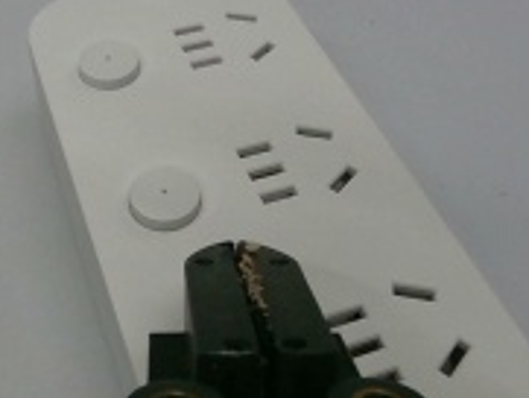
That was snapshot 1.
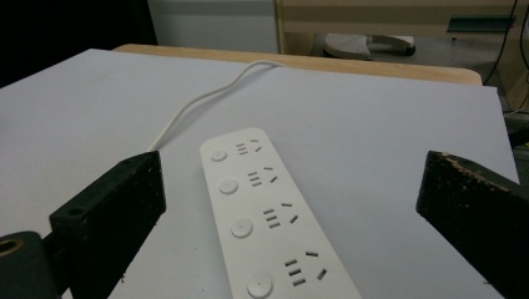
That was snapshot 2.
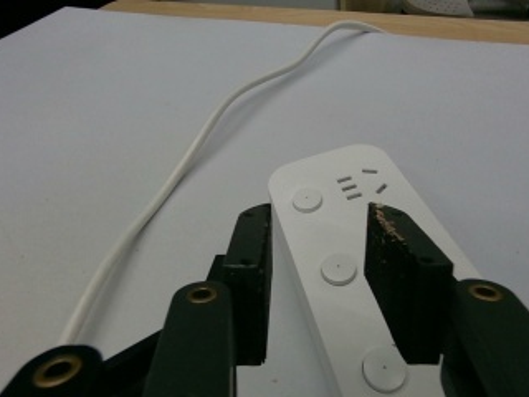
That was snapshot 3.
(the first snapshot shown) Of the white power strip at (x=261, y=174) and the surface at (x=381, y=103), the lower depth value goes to the white power strip at (x=261, y=174).
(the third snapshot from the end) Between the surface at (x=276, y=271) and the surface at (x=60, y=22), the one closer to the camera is the surface at (x=276, y=271).
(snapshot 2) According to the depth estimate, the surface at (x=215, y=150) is 10.1 inches from the camera.
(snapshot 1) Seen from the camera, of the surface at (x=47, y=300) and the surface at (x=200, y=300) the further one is the surface at (x=47, y=300).
